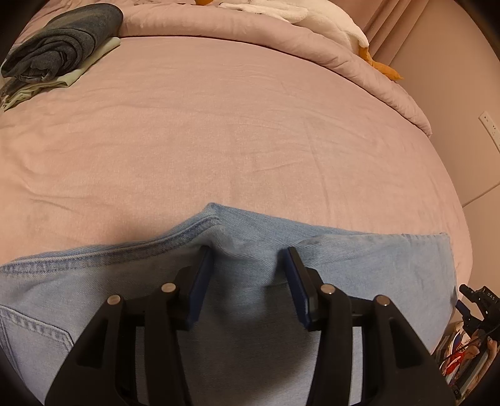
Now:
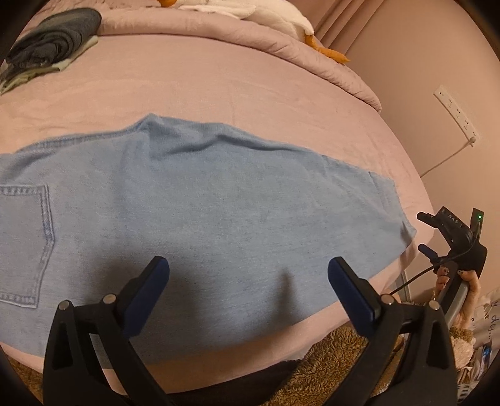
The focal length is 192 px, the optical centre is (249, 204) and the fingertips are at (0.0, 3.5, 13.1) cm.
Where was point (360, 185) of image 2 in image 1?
[430, 262]
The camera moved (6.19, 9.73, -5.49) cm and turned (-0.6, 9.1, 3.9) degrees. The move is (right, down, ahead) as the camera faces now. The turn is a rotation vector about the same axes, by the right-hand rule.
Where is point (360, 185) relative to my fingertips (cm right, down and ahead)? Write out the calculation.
In image 1: (430, 262)
Lens distortion: too large to triangulate
Depth by eye: about 27.5 cm
Right of the camera: about 18.1 cm
Down from the camera: about -3.0 cm
Offset = (right, down, depth) - fingertips = (18.1, -3.0, 27.5) - (0.0, 3.5, 13.1) = (18.1, -6.5, 14.4) cm
Would closing now pinch that exact spot? no
